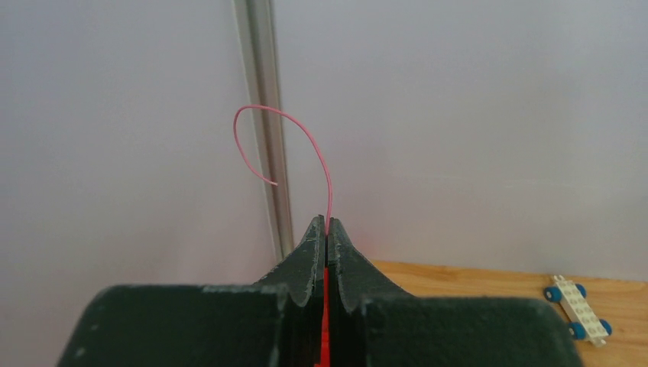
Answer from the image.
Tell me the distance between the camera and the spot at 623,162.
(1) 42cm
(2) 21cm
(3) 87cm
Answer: (1)
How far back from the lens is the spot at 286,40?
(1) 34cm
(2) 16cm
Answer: (1)
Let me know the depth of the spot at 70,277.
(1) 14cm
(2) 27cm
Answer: (1)
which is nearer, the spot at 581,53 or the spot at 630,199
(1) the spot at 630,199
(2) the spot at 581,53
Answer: (2)
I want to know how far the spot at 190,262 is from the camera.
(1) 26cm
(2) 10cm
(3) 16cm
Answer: (1)
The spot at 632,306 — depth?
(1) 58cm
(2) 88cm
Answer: (1)
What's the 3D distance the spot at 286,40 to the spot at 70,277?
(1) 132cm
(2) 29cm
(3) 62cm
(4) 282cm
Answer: (2)
